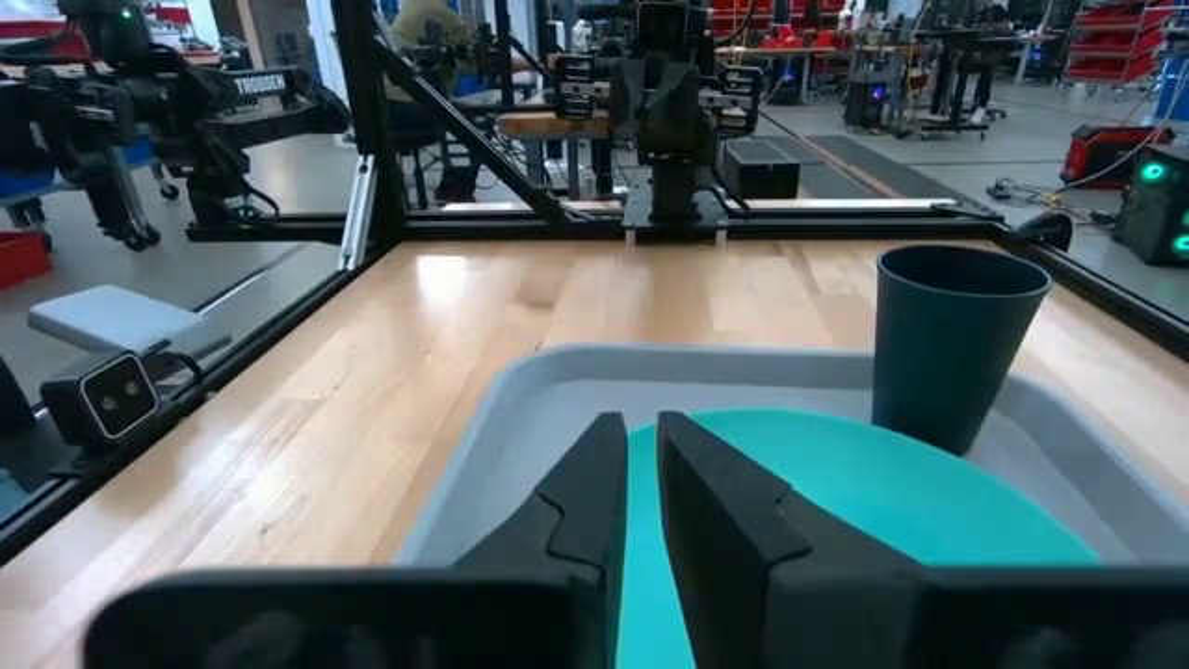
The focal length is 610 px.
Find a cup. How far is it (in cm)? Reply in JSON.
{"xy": [963, 331], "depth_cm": 29.9}
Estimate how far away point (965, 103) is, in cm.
484.8
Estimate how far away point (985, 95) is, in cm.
470.6
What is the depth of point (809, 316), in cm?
52.4
